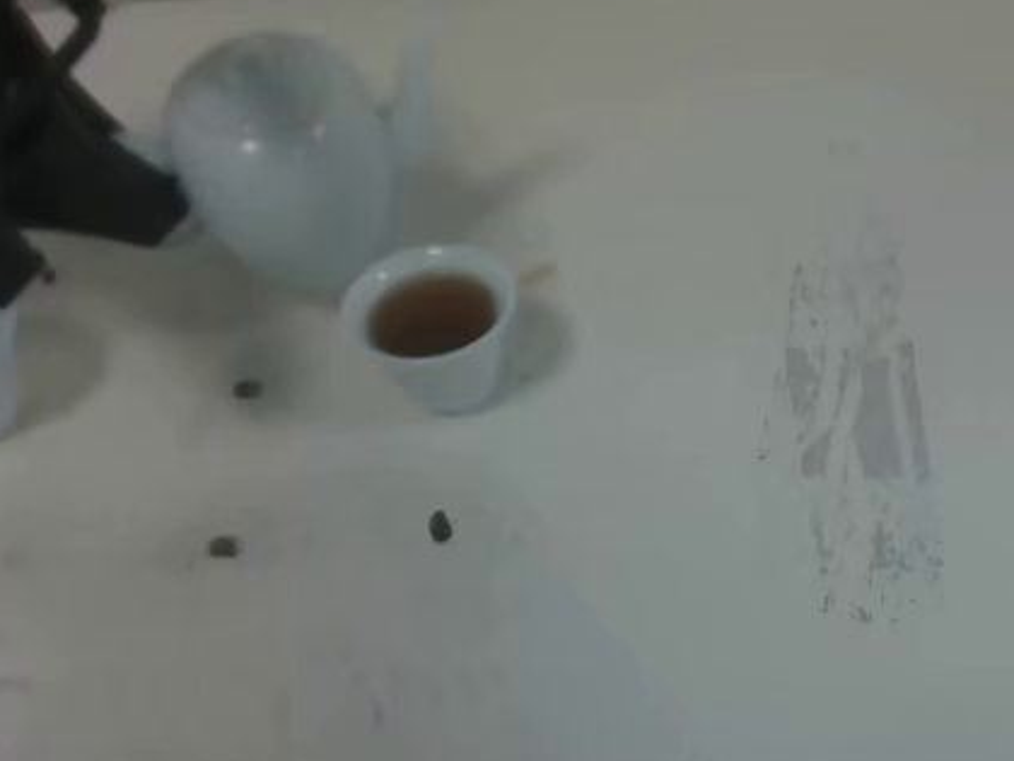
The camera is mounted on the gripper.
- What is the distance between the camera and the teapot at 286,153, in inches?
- Roughly 18.2 in.
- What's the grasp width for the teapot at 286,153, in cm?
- Roughly 8.0 cm.
